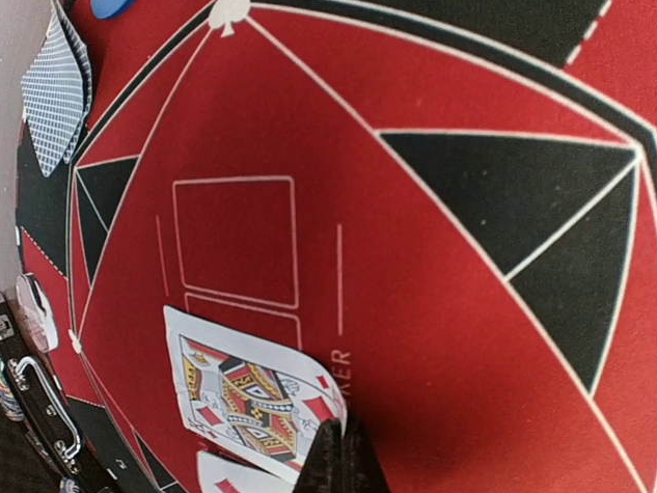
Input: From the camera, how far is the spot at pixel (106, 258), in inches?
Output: 5.2 inches
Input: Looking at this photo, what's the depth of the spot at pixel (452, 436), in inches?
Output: 3.2 inches
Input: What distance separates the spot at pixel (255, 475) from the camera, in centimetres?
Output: 11.9 centimetres
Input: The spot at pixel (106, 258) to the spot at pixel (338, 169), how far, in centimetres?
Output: 11.5 centimetres
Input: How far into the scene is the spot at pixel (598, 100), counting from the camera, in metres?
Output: 0.052 metres
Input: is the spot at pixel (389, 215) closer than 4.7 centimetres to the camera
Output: No
